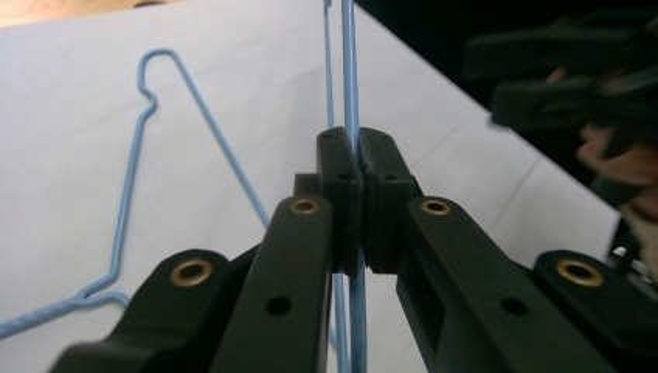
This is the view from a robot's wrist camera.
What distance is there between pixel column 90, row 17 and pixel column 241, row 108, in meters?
My estimate is 0.162 m.
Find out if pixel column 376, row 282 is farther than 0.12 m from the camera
Yes.
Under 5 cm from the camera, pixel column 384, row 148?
No.
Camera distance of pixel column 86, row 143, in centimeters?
Maybe 23.5 cm.
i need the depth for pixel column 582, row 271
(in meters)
Roughly 0.064 m.
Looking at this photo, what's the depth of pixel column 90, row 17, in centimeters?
It's about 30.4 cm away.
